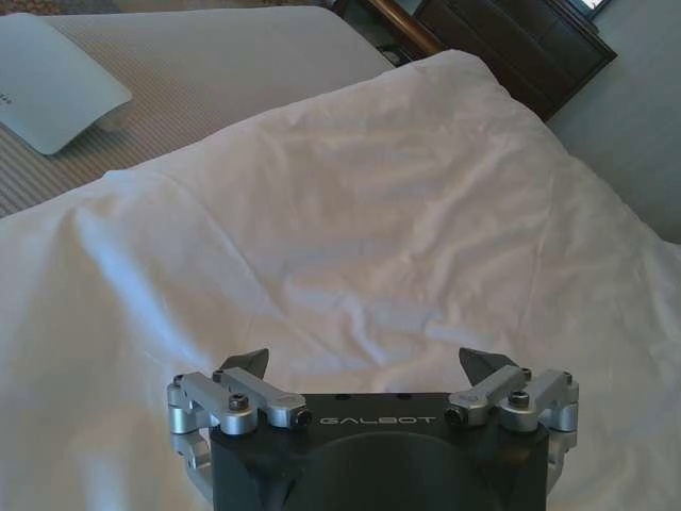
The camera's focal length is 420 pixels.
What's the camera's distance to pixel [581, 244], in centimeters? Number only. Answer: 94.2
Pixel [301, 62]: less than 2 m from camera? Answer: yes
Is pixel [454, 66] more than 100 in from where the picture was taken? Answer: no
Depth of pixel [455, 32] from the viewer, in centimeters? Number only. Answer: 269.1
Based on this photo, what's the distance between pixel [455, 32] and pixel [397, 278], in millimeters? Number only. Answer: 2728
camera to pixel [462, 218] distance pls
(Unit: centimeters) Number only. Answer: 69.4
